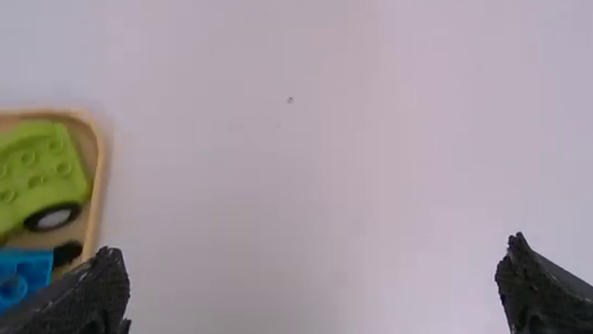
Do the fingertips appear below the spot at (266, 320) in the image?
no
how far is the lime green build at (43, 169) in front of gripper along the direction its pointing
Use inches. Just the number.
5.3
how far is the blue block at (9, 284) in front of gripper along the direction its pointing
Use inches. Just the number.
3.4
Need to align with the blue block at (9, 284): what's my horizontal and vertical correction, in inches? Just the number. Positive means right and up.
[-6.0, -3.9]
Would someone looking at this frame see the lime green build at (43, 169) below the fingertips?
no
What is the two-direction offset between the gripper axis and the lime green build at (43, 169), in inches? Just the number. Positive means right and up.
[-6.0, -2.4]
